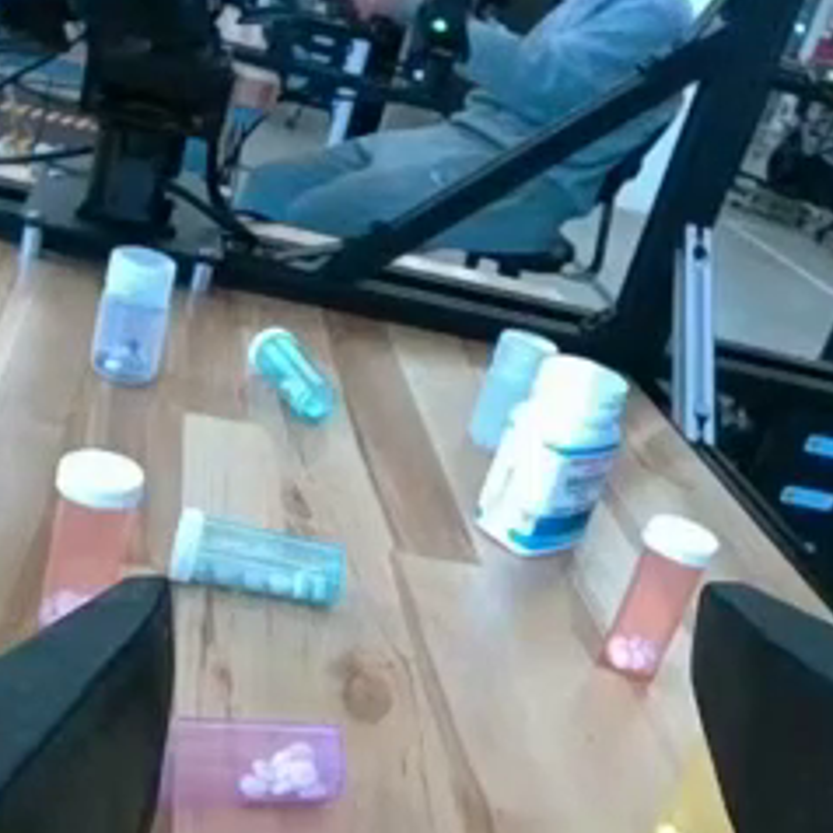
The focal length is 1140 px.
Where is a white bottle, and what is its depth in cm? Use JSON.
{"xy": [544, 481], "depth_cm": 50.1}
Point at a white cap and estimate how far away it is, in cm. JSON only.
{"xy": [103, 481], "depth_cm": 35.0}
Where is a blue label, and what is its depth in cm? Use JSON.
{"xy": [824, 446], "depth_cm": 85.1}
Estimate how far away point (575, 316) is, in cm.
83.1
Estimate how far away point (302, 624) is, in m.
0.42
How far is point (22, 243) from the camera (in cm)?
70.8
